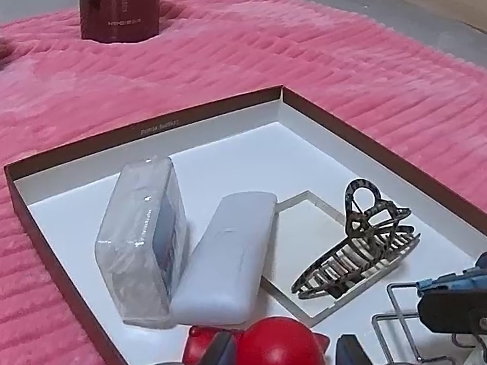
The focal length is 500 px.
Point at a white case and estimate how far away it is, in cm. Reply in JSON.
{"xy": [224, 264], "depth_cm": 24.0}
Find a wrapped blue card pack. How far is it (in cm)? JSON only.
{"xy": [145, 237], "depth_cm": 23.4}
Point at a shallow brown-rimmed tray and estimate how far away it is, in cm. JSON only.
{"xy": [373, 151], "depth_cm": 38.7}
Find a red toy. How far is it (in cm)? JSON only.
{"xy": [274, 361], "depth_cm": 21.1}
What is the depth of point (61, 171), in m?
0.327
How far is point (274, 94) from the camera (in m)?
0.437
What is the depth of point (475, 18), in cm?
86.5
